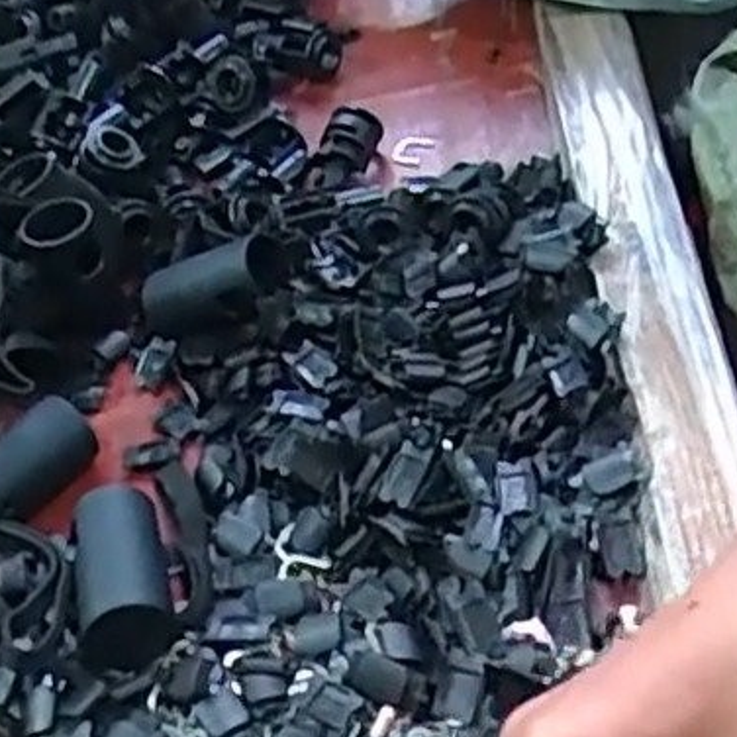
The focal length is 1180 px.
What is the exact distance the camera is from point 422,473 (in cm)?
41.8

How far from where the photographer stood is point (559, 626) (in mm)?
381

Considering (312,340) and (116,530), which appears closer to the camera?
(116,530)

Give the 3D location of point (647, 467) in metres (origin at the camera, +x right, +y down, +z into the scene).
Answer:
(0.097, 0.034, 0.408)

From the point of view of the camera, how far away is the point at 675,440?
41.2 centimetres

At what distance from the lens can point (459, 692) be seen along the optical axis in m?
0.369

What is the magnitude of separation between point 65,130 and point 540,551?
13.82 inches

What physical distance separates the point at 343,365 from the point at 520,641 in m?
0.130

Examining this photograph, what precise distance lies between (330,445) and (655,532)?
119 millimetres

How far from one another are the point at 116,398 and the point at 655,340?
0.748 feet

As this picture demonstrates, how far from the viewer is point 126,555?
0.404 meters

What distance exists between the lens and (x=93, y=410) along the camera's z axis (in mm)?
507

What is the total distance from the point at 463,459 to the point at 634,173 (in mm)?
176

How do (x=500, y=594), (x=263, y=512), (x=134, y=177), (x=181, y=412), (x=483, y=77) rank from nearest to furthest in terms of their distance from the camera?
(x=500, y=594) < (x=263, y=512) < (x=181, y=412) < (x=134, y=177) < (x=483, y=77)

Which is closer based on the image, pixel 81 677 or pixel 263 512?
pixel 81 677

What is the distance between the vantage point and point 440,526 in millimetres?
414

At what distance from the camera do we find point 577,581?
0.393 meters

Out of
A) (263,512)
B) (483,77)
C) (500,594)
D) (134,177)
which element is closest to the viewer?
(500,594)

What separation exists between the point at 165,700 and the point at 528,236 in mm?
235

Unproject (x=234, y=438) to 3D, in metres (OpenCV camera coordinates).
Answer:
(-0.052, 0.027, 0.465)

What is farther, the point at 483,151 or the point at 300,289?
the point at 483,151

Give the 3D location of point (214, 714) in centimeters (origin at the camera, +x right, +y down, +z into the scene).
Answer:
(-4.8, 10.9, 37.4)

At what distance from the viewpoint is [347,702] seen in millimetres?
368
